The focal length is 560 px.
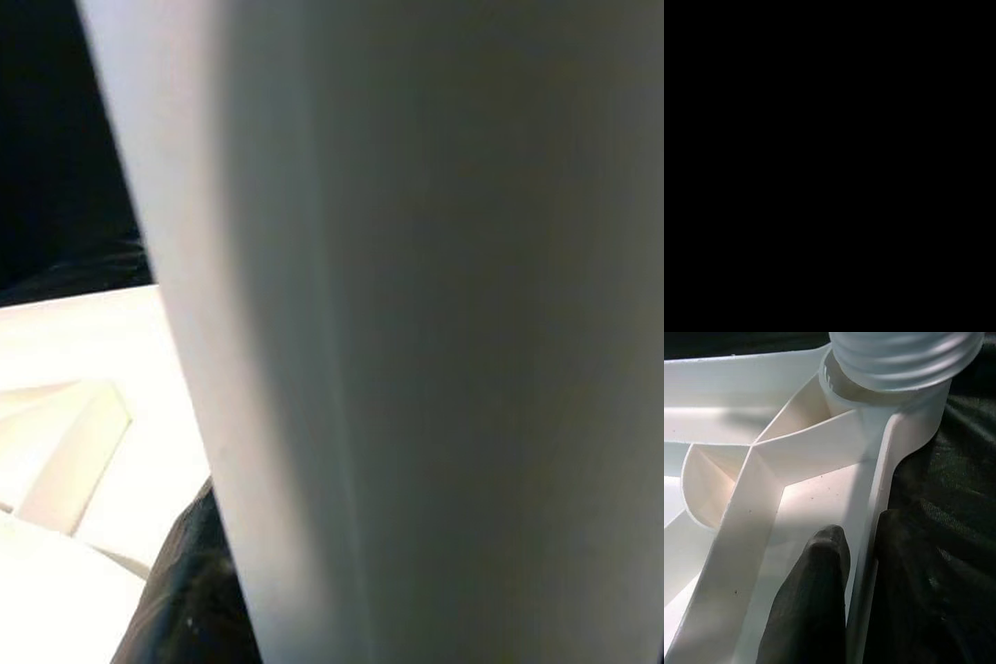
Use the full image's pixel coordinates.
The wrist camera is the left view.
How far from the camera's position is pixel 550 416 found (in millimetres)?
49

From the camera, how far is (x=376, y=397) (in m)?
0.049

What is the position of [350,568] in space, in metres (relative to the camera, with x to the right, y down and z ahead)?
(0.002, 0.024, 0.058)

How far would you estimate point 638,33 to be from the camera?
3.8 centimetres

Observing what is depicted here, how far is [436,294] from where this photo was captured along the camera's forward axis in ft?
0.146

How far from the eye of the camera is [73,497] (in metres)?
0.273

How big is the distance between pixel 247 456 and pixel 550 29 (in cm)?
4.7

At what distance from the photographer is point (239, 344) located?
5.4 centimetres

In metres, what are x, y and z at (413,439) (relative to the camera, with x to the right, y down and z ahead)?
(0.007, 0.010, 0.050)

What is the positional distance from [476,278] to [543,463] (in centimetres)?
2.0

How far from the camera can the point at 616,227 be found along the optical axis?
4.3 centimetres

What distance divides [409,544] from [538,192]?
0.115ft

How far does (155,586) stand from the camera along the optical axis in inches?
2.58

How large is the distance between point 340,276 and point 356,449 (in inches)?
0.65
